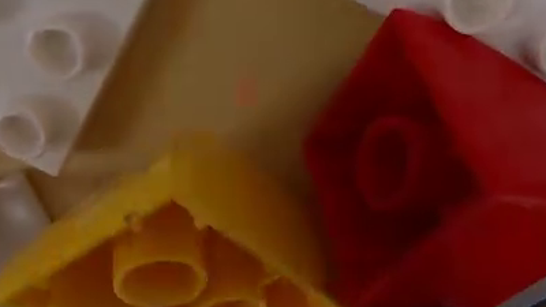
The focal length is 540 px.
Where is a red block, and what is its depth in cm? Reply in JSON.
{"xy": [462, 227], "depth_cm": 6.4}
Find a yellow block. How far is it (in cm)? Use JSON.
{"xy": [189, 270], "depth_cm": 7.5}
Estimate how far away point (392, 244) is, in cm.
7.6
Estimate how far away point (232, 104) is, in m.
0.099
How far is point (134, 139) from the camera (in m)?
0.103
